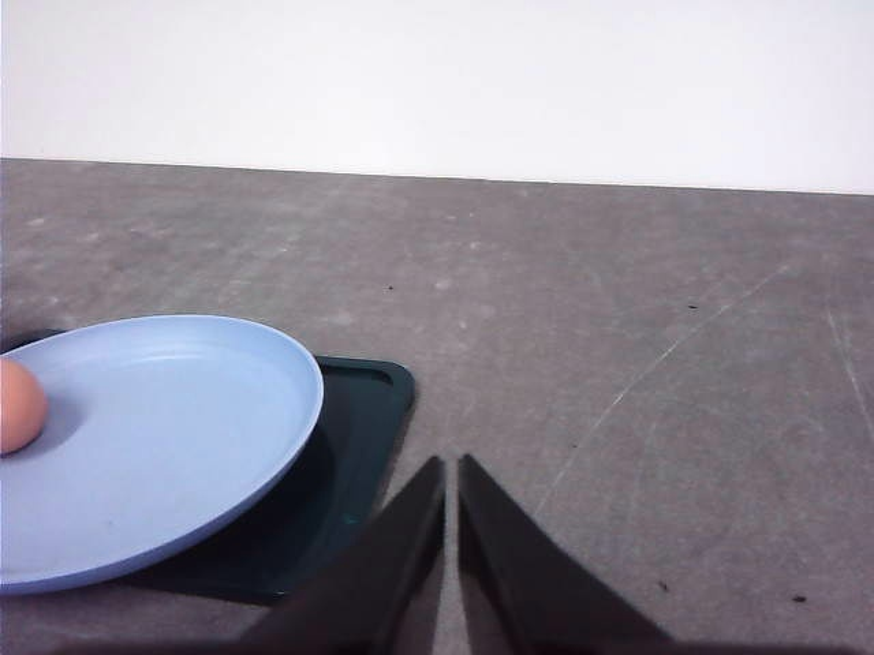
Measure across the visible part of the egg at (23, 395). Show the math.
Actual span: about 3.8 cm
Opposite edges: (23, 367), (23, 445)
Apparent span = 445 - 367 = 78 px
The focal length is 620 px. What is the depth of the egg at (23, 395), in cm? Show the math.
Distance from the camera = focal length * actual span / apparent span = 620 * 3.8 / 78 = 30.2 cm
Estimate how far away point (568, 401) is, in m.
0.353
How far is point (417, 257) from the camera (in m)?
0.524
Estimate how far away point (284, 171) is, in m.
0.727
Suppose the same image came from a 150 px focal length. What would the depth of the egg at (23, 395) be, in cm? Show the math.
Distance from the camera = focal length * actual span / apparent span = 150 * 3.8 / 78 = 7.3 cm
